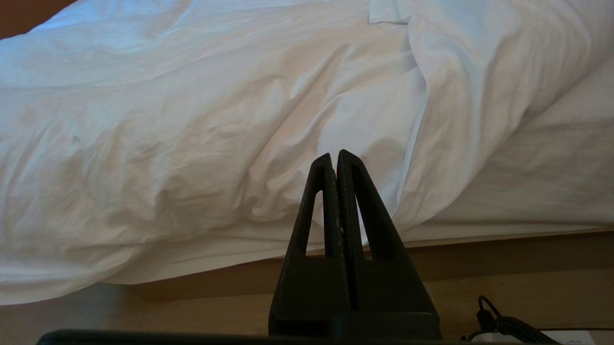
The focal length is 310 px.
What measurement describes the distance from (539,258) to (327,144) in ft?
1.826

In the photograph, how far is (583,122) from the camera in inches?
15.82

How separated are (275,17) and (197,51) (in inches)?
6.05

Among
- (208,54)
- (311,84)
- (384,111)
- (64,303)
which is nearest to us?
(384,111)

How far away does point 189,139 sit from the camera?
35.3cm

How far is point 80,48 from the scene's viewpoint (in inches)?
21.18

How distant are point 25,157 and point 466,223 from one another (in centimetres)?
60.6

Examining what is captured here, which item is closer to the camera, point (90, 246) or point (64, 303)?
point (90, 246)

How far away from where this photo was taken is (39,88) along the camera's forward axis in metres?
0.440

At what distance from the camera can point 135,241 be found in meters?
0.400

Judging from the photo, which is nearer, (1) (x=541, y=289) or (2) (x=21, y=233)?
(2) (x=21, y=233)

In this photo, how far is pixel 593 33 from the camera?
14.42 inches

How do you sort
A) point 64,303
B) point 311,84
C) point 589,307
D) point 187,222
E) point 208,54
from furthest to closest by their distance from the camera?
point 64,303 > point 589,307 > point 208,54 > point 187,222 > point 311,84

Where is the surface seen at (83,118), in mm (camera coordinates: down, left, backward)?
(-69, 268, -371)

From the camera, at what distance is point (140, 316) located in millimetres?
797

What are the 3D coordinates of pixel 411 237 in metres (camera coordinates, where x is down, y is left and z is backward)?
(0.104, -0.175, -0.530)

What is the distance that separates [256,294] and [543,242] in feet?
2.052

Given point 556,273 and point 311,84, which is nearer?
point 311,84

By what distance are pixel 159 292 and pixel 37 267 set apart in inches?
18.03

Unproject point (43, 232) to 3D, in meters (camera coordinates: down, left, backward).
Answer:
(0.066, 0.310, -0.364)

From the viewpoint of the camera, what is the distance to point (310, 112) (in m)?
0.372

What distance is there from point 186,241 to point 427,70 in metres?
0.429

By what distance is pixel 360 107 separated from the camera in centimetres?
35.4
